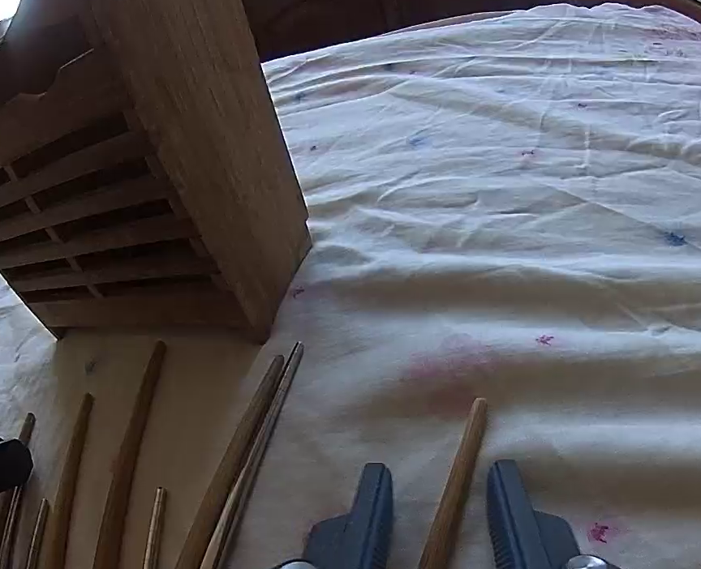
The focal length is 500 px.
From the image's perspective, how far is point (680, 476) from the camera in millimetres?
98

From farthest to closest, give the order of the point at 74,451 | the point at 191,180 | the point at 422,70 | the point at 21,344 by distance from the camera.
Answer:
the point at 422,70, the point at 21,344, the point at 74,451, the point at 191,180

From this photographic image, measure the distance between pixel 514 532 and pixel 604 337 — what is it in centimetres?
7.7

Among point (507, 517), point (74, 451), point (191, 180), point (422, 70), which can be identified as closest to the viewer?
point (507, 517)

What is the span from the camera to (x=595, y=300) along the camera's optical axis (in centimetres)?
14.7

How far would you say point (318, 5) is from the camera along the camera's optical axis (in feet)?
3.514

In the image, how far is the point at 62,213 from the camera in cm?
15.8

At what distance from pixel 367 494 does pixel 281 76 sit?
0.375m

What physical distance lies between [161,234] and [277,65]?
1.079ft

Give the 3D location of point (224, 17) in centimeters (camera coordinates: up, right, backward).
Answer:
(8.7, -4.4, -14.4)

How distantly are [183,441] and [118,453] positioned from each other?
0.097 feet

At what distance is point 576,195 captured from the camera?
189 millimetres

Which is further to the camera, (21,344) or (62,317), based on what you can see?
(21,344)

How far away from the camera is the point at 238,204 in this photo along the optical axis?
6.46 inches

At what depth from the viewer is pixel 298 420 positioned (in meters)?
0.149

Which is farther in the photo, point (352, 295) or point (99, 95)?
point (352, 295)

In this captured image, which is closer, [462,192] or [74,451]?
[74,451]

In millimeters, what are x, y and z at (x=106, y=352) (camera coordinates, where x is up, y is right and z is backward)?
(-27, -111, -205)

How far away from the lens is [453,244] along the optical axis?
18.6cm

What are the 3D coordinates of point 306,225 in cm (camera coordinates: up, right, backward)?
(2.5, -1.9, -21.0)

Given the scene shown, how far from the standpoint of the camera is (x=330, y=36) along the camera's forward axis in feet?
3.681

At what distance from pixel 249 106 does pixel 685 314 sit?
16.1 centimetres
